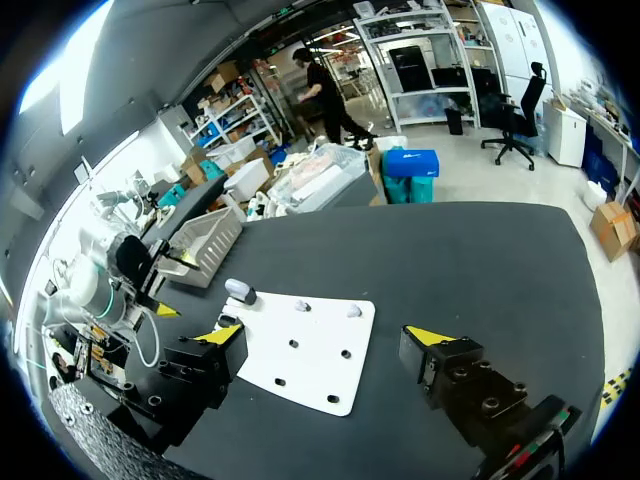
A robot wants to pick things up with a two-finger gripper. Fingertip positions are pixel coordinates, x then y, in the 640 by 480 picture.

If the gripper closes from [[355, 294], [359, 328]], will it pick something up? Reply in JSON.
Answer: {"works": true}

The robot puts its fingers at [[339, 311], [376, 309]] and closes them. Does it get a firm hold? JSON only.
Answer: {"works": false, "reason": "slips"}

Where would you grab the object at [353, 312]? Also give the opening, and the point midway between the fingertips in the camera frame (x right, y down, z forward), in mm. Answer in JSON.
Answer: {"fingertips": [[346, 306], [365, 317]], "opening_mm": 34, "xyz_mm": [42, 83, 275]}

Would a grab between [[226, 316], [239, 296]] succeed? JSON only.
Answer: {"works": false, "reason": "finger_hits_object"}

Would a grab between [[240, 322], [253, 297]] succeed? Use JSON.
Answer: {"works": false, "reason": "finger_hits_object"}

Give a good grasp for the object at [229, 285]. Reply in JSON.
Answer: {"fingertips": [[237, 305], [248, 283]]}

